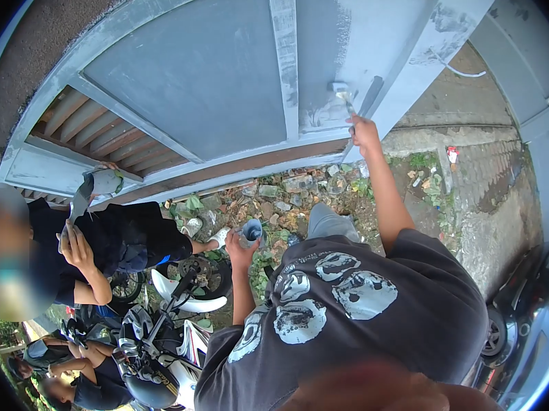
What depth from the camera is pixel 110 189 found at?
0.49m

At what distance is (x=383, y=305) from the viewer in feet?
0.70

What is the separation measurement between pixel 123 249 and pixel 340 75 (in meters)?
0.94

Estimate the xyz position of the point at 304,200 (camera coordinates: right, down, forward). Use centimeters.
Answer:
(21.3, -3.2, 148.0)

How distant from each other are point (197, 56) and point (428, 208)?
6.299 ft

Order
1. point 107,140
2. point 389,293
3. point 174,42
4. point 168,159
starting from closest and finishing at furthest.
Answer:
1. point 389,293
2. point 174,42
3. point 107,140
4. point 168,159

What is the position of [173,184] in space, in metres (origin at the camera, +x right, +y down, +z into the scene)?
(-0.705, -0.147, 1.341)

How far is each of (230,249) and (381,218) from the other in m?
0.46

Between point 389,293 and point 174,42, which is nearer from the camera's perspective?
point 389,293

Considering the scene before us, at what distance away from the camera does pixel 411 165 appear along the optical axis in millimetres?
1473

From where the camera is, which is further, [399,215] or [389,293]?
[399,215]

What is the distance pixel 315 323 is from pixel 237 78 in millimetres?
578

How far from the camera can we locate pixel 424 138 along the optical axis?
4.599ft

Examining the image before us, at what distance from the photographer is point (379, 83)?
573 mm

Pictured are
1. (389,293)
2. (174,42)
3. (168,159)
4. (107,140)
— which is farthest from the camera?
(168,159)

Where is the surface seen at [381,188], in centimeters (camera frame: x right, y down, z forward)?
(24.3, -3.9, 43.7)

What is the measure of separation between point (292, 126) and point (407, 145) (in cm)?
116.2

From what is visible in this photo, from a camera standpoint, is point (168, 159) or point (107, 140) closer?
point (107, 140)

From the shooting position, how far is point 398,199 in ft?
1.39

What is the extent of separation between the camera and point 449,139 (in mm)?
1385

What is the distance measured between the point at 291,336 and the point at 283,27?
0.55 meters

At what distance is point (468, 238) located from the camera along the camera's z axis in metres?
1.36

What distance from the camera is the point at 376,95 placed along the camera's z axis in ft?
2.13
